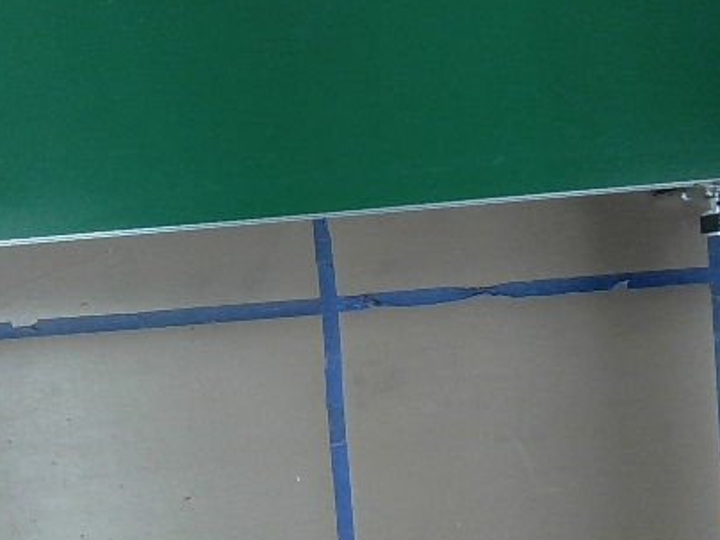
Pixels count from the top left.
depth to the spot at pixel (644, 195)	519 mm
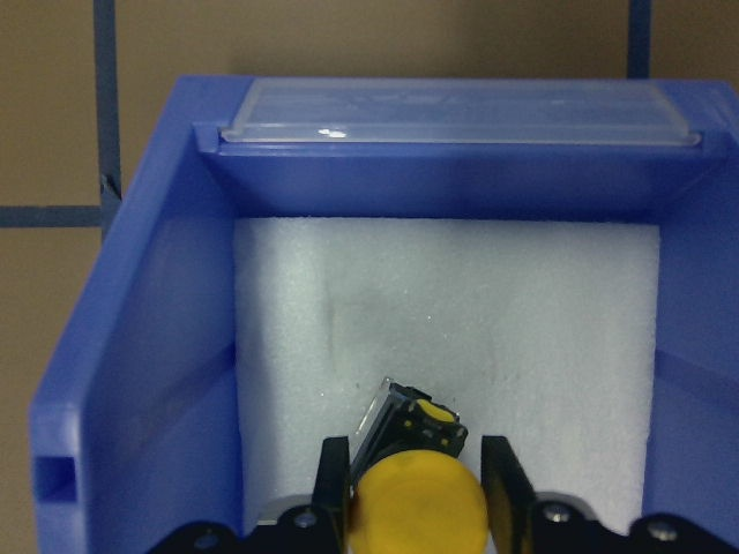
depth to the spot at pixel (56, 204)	269 mm
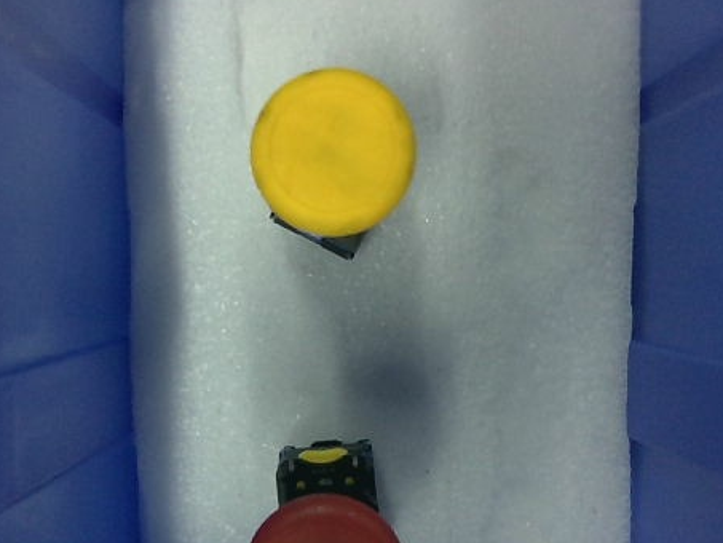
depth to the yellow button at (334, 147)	172 mm
